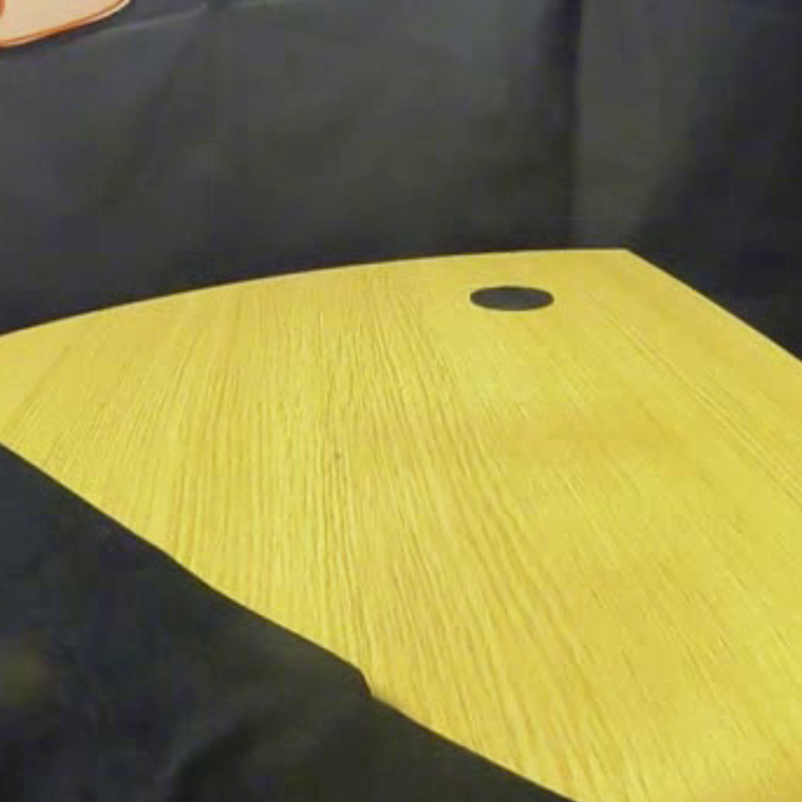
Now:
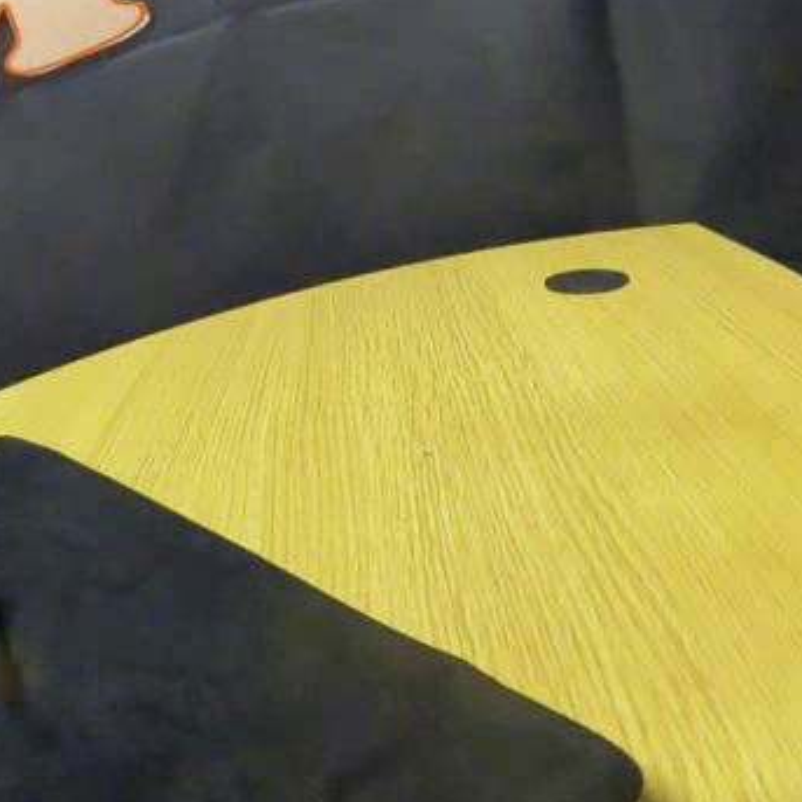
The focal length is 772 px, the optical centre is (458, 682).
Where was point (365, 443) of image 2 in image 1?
[276, 440]
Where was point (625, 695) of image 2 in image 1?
[515, 698]
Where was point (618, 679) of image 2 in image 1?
[507, 686]
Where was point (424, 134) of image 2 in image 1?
[375, 139]
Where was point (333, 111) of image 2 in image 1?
[290, 107]
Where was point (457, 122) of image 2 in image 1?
[409, 130]
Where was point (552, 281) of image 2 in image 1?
[478, 295]
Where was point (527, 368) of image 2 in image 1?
[443, 378]
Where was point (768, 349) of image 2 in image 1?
[682, 378]
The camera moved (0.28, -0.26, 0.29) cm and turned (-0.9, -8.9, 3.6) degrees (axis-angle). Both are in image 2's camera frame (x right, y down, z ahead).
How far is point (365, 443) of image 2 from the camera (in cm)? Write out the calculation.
Match in image 1: (276, 440)
Lens distortion: too large to triangulate
Depth: about 30.9 cm
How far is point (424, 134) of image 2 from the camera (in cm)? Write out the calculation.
Match in image 1: (375, 139)
Lens distortion: too large to triangulate
Depth: about 50.0 cm
